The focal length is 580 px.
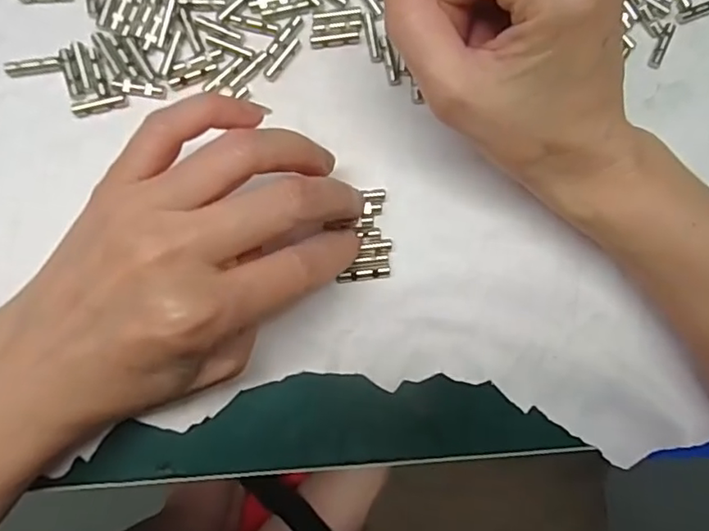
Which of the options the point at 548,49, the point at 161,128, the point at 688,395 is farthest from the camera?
the point at 688,395

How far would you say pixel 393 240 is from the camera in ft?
0.755

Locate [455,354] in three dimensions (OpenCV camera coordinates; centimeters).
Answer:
(4.1, 3.4, 22.7)

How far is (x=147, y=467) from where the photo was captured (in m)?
0.228

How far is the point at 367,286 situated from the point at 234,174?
7.7cm

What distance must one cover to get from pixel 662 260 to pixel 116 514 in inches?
16.05

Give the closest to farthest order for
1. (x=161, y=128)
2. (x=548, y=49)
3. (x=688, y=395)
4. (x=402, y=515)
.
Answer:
(x=548, y=49) → (x=161, y=128) → (x=688, y=395) → (x=402, y=515)

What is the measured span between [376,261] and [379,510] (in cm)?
28.6

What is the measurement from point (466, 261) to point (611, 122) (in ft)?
0.255

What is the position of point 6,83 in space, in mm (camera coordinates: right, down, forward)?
(-135, -73, 238)

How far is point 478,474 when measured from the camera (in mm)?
427

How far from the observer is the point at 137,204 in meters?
0.176

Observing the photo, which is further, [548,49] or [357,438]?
[357,438]

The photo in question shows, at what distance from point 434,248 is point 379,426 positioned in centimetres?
7.1

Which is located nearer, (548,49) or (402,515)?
(548,49)

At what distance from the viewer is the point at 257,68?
0.768ft

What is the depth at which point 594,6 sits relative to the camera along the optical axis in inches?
6.00

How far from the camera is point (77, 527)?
43.4 centimetres

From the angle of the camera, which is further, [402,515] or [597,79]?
[402,515]

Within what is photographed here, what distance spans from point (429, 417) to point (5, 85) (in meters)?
0.211

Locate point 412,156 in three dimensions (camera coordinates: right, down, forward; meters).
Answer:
(0.025, -0.045, 0.232)

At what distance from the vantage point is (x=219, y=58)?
9.23 inches

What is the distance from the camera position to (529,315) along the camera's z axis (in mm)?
226
